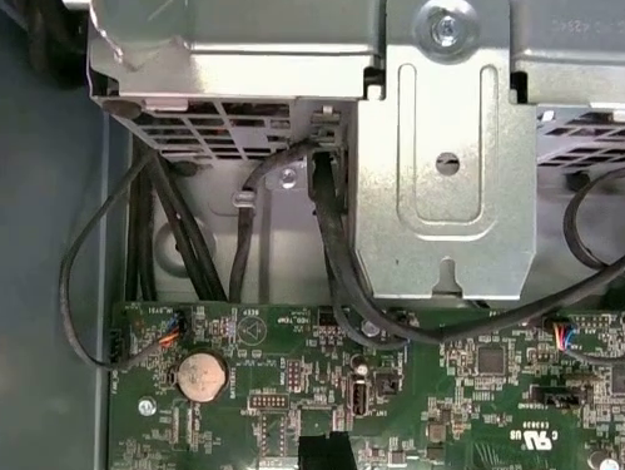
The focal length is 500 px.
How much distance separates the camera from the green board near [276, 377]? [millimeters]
209 mm.

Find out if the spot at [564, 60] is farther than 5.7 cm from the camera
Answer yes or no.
Yes.

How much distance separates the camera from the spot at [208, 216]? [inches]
9.0 in.

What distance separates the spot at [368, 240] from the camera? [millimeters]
131 mm.

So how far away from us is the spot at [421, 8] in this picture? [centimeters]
13.5 cm.

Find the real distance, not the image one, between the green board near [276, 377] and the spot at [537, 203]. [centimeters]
14.3 cm.

